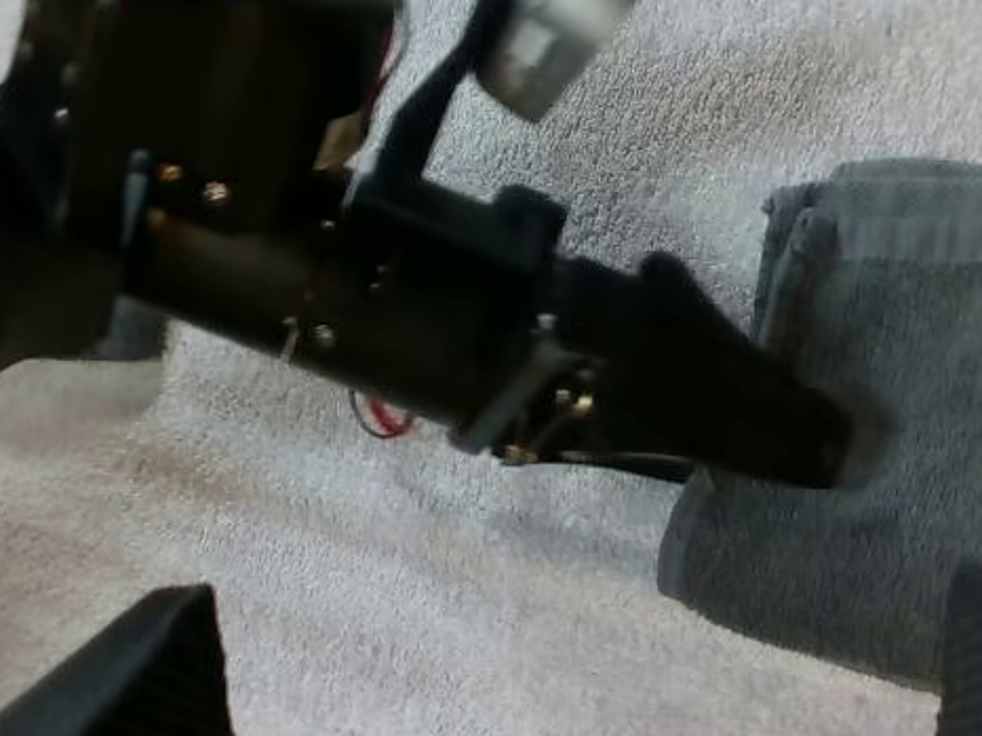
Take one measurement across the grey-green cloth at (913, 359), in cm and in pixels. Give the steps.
Real span ≈ 16.0 cm
Endpoints: (913, 163), (913, 682)
Span in pixels = 682 - 163 = 519 px
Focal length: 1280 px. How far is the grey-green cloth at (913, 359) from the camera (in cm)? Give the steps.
Depth = focal length * real span / span in pixels = 1280 * 16.0 / 519 = 39.5 cm
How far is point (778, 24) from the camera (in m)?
0.446
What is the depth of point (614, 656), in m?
0.414
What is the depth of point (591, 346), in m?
0.305
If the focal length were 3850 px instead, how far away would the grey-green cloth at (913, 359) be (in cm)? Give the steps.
Depth = focal length * real span / span in pixels = 3850 * 16.0 / 519 = 118.7 cm
